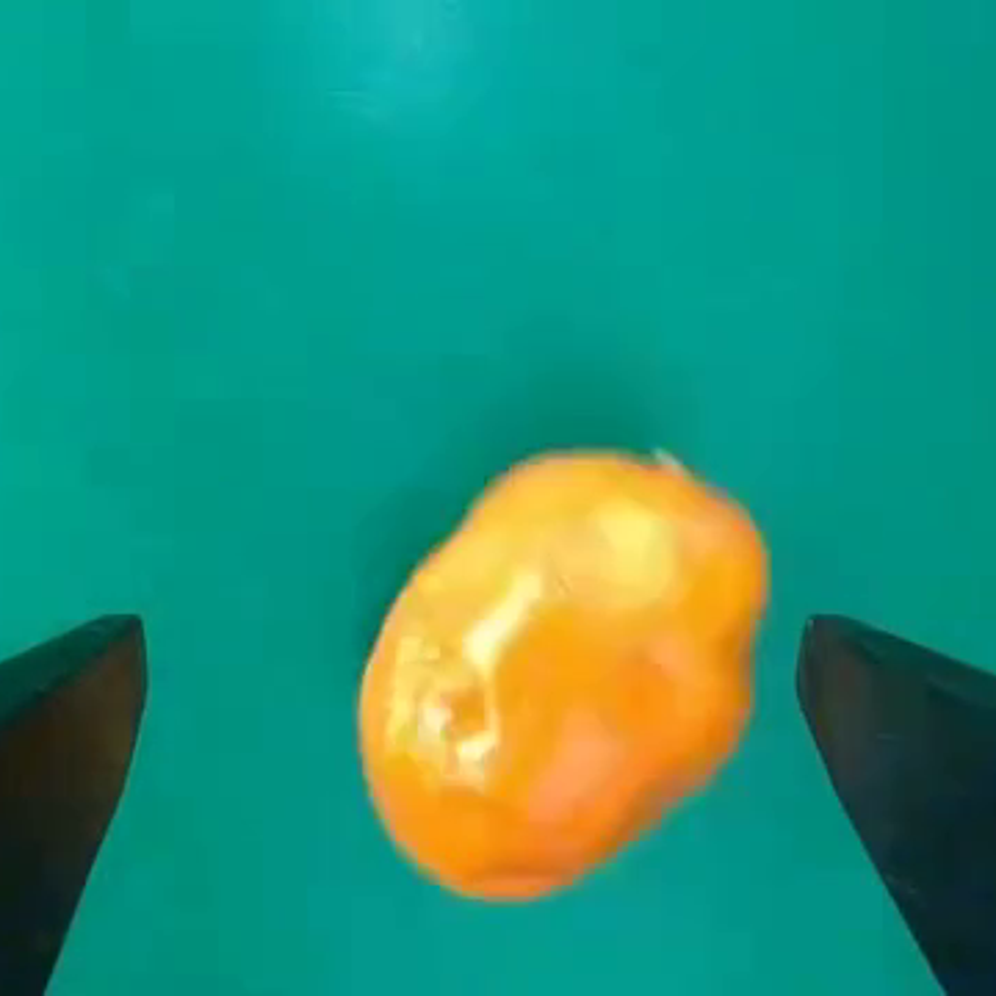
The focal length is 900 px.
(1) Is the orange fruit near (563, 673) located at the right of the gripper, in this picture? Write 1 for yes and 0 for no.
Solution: 1
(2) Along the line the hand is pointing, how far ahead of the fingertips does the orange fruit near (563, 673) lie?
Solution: 4.3 centimeters.
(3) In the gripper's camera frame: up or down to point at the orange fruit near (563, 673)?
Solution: Down.
